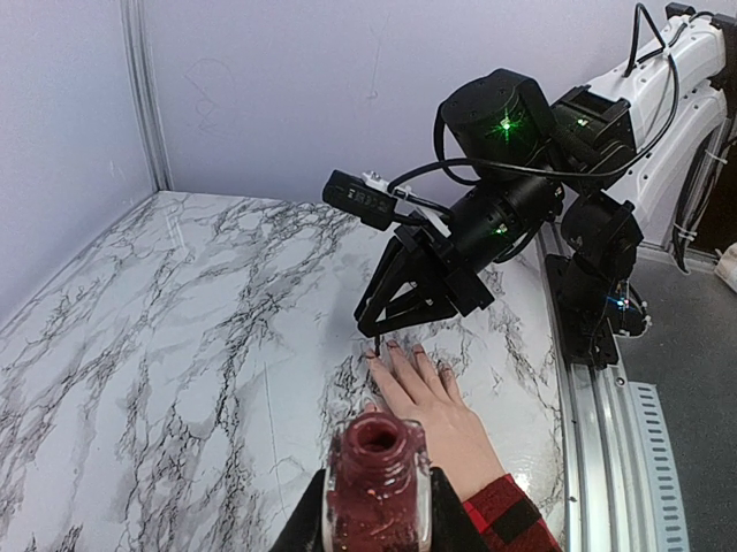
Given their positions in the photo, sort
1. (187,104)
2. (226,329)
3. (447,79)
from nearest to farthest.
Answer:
(226,329) < (447,79) < (187,104)

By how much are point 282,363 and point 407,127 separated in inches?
16.20

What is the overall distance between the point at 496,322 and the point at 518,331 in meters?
0.027

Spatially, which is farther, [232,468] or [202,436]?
[202,436]

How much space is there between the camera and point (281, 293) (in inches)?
17.93

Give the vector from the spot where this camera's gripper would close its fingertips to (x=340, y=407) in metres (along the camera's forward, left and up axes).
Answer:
(0.244, 0.033, -0.059)

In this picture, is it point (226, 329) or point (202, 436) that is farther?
point (226, 329)

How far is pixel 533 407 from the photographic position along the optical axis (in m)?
0.334

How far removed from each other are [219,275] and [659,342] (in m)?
0.578

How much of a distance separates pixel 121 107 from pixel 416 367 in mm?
688

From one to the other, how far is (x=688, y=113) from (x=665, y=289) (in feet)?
0.961

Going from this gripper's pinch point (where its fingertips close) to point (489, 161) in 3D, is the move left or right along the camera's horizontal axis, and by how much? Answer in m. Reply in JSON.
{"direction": "right", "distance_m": 0.078}

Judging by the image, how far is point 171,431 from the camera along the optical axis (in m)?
0.303

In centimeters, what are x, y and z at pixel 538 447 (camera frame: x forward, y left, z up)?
(30.1, -14.3, -14.5)

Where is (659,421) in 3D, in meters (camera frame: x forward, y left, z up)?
(0.314, -0.297, -0.144)

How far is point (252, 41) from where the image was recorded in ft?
1.752

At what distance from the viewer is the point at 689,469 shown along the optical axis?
266 mm

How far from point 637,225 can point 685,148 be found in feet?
0.342

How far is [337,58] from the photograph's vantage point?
53.2 cm

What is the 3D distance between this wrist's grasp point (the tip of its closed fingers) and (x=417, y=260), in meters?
0.212

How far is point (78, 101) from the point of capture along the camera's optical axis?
470mm

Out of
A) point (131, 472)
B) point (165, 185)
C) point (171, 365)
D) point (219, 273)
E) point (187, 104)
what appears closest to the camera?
point (131, 472)

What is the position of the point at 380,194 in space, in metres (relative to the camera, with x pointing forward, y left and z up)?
(0.271, -0.004, 0.063)

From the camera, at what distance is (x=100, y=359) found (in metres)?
0.359

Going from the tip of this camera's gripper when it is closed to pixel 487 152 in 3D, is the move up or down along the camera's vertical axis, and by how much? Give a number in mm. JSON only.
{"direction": "up", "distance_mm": 142}

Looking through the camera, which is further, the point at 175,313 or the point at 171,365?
the point at 175,313

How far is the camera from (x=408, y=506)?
66 millimetres
